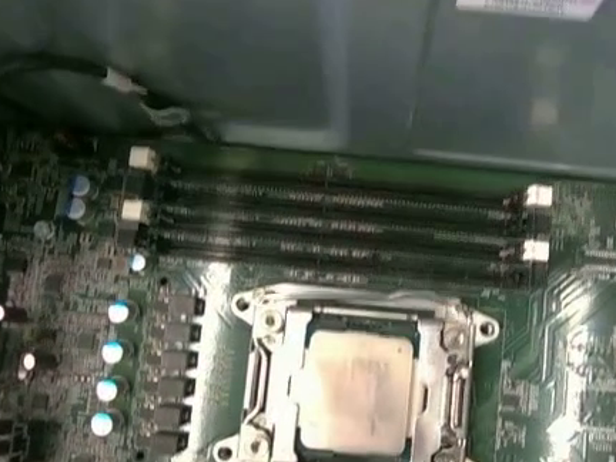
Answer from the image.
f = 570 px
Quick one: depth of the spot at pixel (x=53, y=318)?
approximately 8.9 in
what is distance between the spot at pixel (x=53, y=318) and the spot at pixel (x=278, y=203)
approximately 3.8 in
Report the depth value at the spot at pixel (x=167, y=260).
approximately 8.9 in
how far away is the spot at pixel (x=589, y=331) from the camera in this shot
approximately 8.1 in
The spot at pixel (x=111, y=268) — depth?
approximately 8.9 in
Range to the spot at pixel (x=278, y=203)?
approximately 8.9 in
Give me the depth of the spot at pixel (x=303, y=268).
approximately 8.7 in
